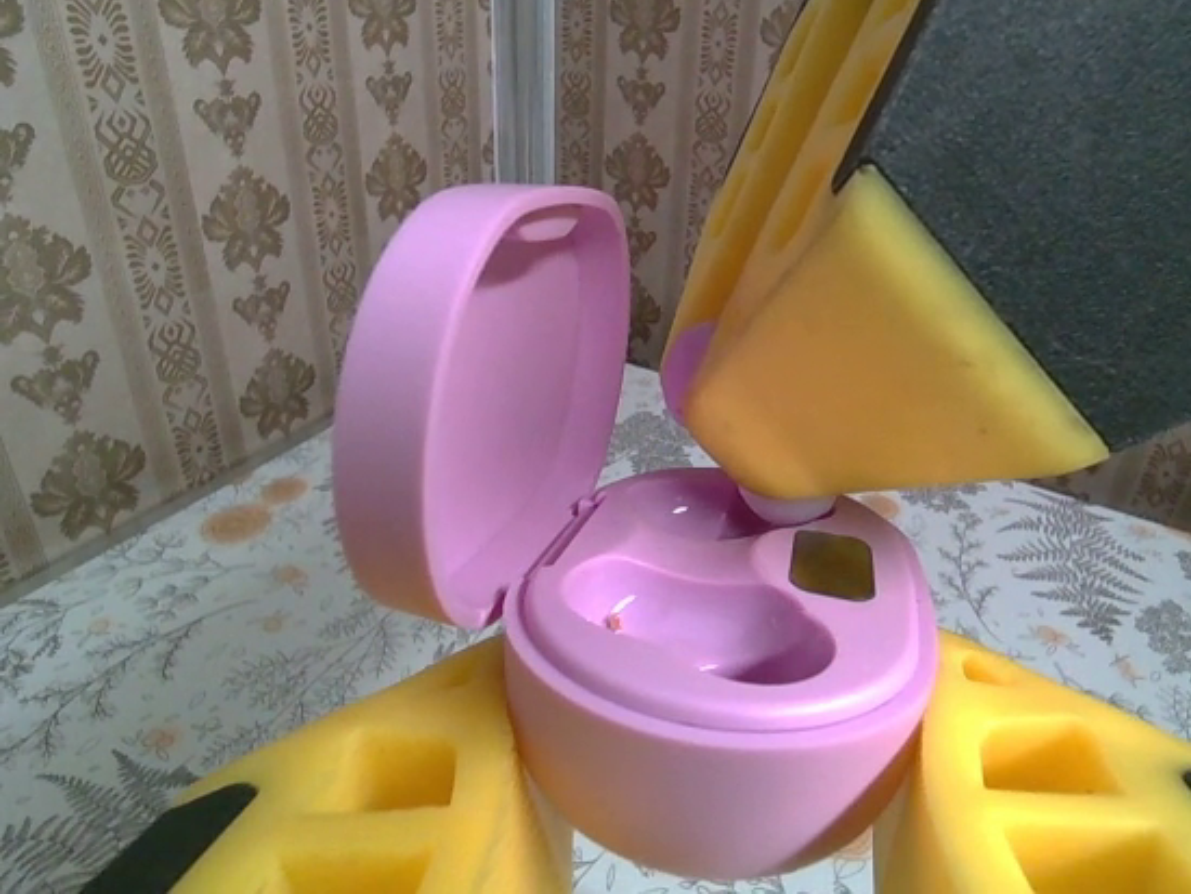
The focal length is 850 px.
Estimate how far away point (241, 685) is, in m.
0.428
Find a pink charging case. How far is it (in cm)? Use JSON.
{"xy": [648, 719], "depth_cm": 6.1}
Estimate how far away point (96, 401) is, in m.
0.518
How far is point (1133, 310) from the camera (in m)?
0.072
